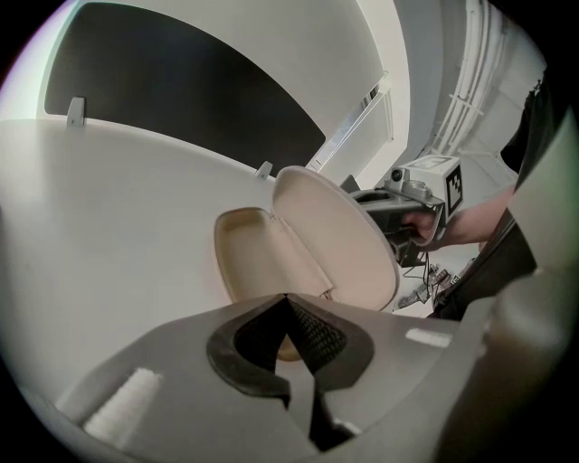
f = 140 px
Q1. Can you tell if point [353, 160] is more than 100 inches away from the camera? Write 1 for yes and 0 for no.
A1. 0

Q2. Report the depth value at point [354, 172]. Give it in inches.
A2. Around 51.8 inches

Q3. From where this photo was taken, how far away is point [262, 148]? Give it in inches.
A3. Around 14.9 inches

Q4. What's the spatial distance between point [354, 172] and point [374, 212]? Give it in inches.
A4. Around 57.4 inches

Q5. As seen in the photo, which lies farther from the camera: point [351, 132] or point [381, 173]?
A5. Point [381, 173]

